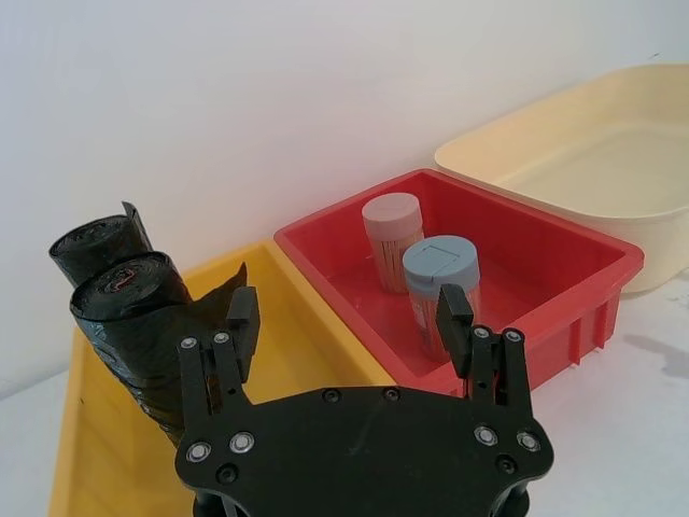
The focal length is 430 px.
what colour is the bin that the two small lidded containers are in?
that bin is red.

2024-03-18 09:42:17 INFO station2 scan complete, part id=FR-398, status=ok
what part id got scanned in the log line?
the part id in the log is FR-398.

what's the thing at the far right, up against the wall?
it's a big cream-coloured plastic tub.

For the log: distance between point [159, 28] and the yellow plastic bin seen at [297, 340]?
About 30.0 centimeters, straight-line.

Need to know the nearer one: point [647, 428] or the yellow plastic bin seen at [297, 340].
That would be point [647, 428].

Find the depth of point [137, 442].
Roughly 33.5 centimeters.

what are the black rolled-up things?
rolls of black plastic bags

